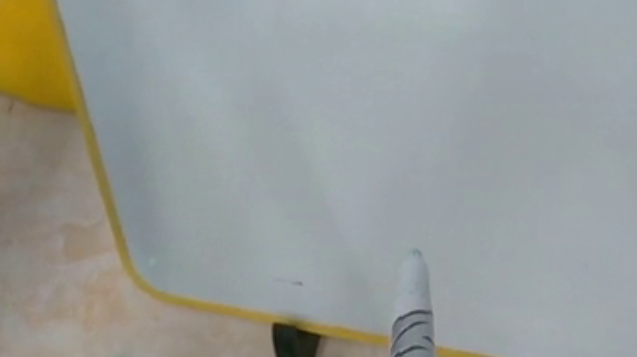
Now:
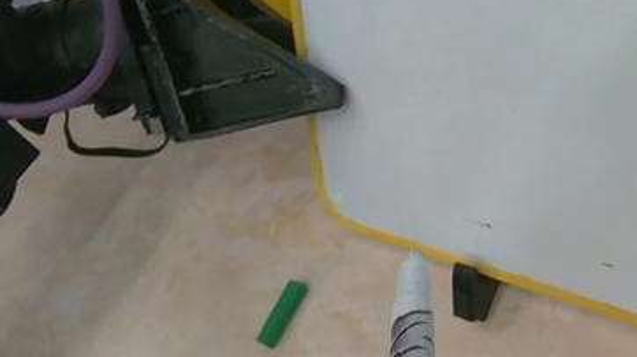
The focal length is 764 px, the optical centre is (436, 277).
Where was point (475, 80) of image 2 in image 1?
[268, 147]
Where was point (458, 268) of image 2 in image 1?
[276, 327]
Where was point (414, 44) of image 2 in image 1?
[203, 118]
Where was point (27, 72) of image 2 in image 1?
moved
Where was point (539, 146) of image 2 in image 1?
[337, 205]
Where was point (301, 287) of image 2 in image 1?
out of view
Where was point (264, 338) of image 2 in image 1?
out of view
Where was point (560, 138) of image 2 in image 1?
[356, 195]
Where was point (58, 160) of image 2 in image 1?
out of view
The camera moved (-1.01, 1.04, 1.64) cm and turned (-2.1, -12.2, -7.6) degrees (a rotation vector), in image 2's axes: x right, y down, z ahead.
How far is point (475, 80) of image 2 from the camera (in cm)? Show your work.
Match in image 1: (268, 147)
Lens distortion: small
With the camera's turn undone = (268, 147) rotated by (2.1, 12.2, 7.6) degrees = (452, 111)
Disparity in y = 111 - 80 = 31 px
Pixels from centre = 111 - 277 = -166 px
Depth = (focal length * move down - pixels from centre * move ahead) / disparity = (764 * 1.04 - (-166) * 1.64) / 31 = (794.56 - (-272.24)) / 31 = 1066.8 / 31 = 34.4 cm
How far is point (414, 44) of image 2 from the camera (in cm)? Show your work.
Match in image 1: (203, 118)
Lens distortion: small
With the camera's turn undone = (203, 118) rotated by (2.1, 12.2, 7.6) degrees = (395, 77)
Disparity in y = 77 - 44 = 33 px
Pixels from centre = 77 - 277 = -200 px
Depth = (focal length * move down - pixels from centre * move ahead) / disparity = (764 * 1.04 - (-200) * 1.64) / 33 = (794.56 - (-328)) / 33 = 1122.56 / 33 = 34.0 cm
